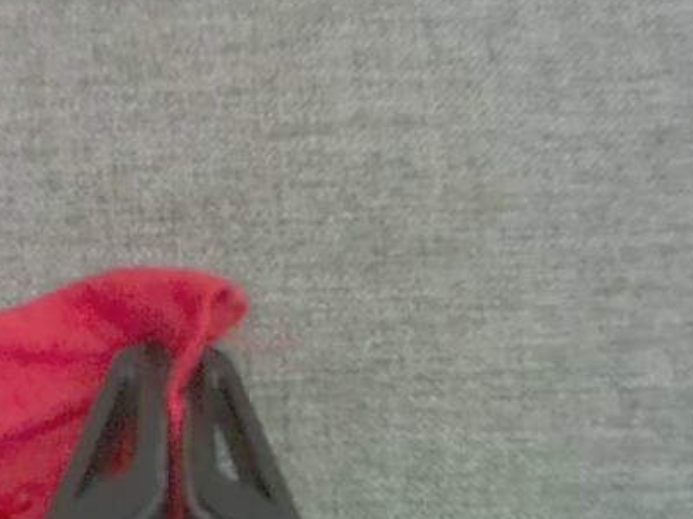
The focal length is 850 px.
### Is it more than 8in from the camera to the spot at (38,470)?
No.

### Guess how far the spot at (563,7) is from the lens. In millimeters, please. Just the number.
118

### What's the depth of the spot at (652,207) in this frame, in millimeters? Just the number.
114

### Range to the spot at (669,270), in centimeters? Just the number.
11.3

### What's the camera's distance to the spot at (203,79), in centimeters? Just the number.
10.6

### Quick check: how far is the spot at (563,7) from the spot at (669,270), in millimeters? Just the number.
36

